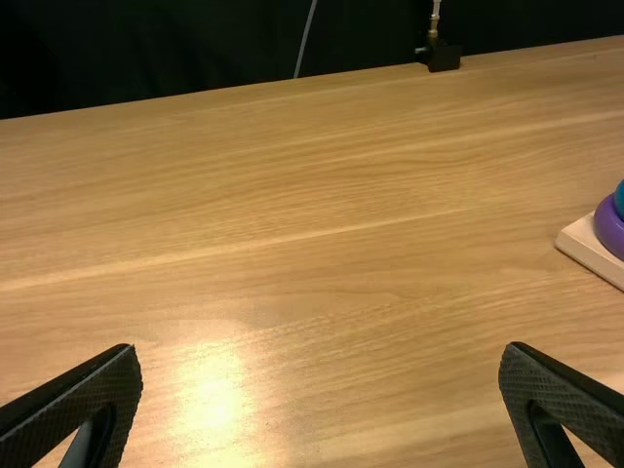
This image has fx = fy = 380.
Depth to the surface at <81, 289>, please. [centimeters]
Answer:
Close to 28.9 cm.
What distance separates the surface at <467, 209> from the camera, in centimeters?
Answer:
I'd estimate 32.5 cm.
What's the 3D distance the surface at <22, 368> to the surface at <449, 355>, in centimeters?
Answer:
About 26.8 cm, straight-line.
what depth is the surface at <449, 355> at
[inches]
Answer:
About 8.9 in.
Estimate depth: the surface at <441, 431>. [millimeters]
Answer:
I'd estimate 195 mm.
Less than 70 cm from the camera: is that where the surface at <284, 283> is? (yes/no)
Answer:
Yes
